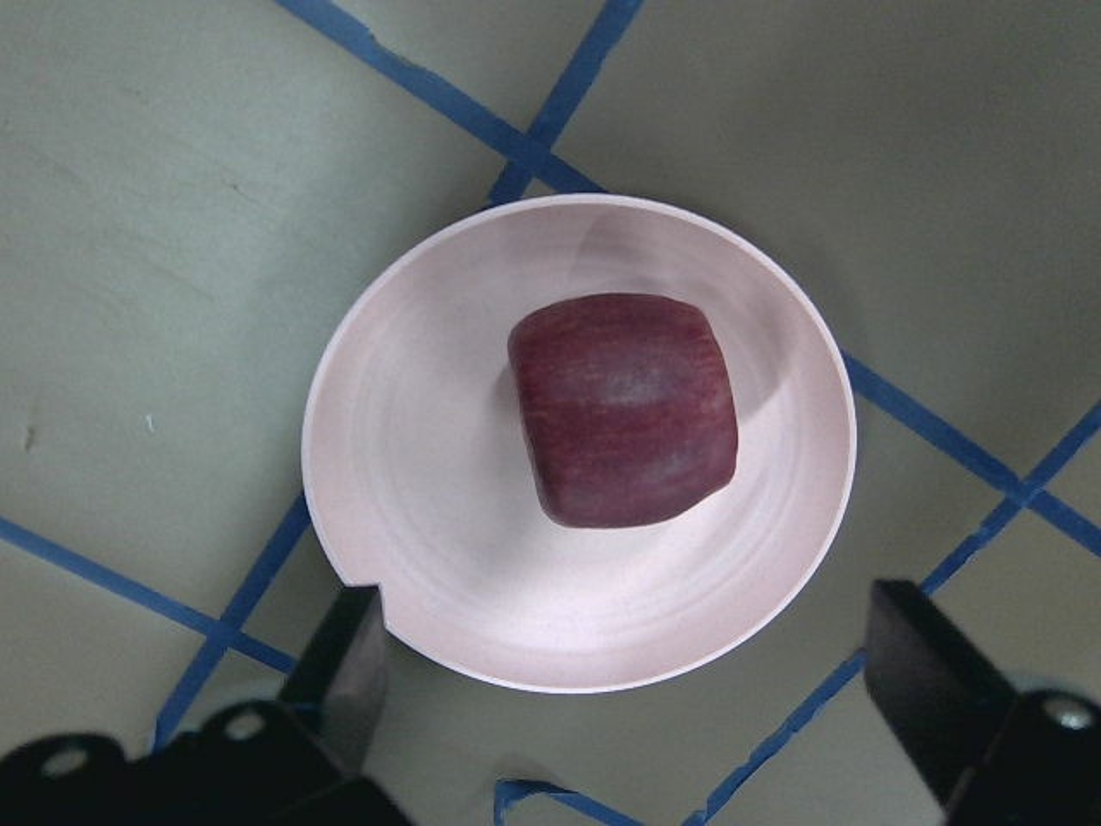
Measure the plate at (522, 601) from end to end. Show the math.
True span ~ 19.2 cm
Edges: (303, 443), (854, 443)
Apparent span = 854 - 303 = 551 px
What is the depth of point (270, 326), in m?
0.292
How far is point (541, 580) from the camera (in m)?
0.330
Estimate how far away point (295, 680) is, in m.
0.112
